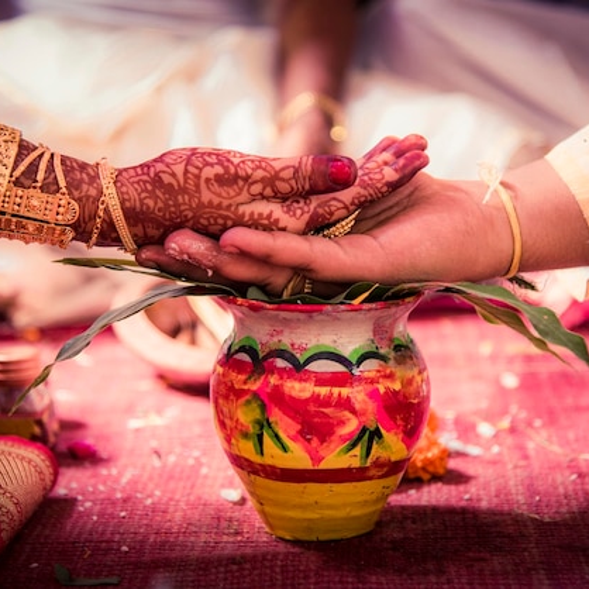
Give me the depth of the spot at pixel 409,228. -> ~87.2 cm
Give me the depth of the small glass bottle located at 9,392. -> ~102.7 cm
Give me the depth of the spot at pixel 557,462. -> ~98.8 cm
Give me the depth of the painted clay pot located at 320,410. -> ~81.3 cm
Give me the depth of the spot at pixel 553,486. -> ~94.5 cm
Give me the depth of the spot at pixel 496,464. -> ~99.2 cm
